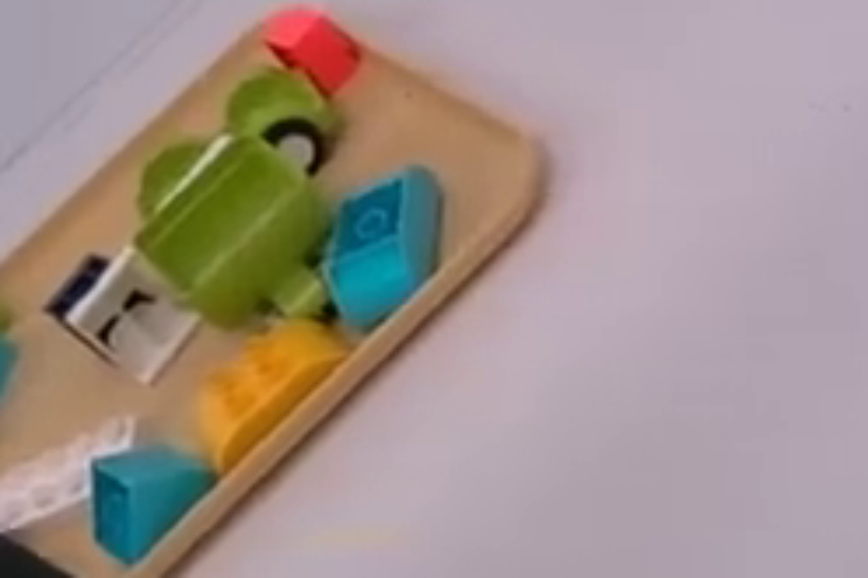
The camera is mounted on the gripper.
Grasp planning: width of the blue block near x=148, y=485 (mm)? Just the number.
40
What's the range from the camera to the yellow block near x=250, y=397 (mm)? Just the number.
469
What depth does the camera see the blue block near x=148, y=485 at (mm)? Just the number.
458
